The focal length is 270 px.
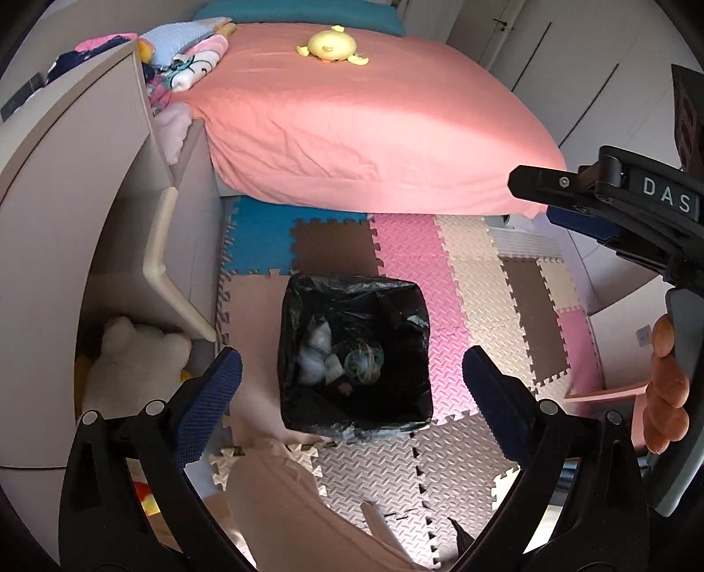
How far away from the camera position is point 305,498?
246mm

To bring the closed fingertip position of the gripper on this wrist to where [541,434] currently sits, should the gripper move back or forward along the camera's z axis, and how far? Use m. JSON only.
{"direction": "back", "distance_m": 0.076}

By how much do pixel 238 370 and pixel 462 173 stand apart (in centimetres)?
94.6

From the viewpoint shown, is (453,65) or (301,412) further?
(453,65)

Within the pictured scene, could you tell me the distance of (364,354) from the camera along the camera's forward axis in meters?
0.702

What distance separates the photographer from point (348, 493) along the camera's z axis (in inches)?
22.92

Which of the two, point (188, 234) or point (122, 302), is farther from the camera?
point (188, 234)

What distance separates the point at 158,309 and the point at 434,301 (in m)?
0.810

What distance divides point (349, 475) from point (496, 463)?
1.676 feet

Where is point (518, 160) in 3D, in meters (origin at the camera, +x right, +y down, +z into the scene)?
(0.608, -0.443, 0.787)

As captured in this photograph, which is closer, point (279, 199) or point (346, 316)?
point (346, 316)

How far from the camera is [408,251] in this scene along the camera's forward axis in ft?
3.191

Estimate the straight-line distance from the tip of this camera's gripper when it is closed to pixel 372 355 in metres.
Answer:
0.598

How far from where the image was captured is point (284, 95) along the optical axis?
576 millimetres

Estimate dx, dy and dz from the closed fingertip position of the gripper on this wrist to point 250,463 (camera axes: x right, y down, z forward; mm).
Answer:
(-139, 213, 161)

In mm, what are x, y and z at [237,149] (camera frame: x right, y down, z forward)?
(-320, -367, 648)

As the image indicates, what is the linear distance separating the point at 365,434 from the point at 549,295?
1.074 m

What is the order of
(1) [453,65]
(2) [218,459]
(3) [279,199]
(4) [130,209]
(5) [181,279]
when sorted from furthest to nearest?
(1) [453,65], (3) [279,199], (2) [218,459], (5) [181,279], (4) [130,209]

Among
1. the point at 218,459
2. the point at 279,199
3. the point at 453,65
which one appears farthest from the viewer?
the point at 453,65

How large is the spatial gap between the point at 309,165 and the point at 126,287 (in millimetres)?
589

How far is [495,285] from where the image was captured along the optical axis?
0.981m

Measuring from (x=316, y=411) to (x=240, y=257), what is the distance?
0.579m

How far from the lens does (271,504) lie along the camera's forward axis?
0.215 metres

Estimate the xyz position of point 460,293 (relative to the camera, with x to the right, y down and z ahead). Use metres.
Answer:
(0.389, 0.044, 0.930)

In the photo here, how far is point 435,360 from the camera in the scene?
0.803 m

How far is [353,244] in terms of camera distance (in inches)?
37.19

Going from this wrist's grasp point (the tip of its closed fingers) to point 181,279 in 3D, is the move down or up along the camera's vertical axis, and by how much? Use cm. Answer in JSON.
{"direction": "up", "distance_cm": 3.9}
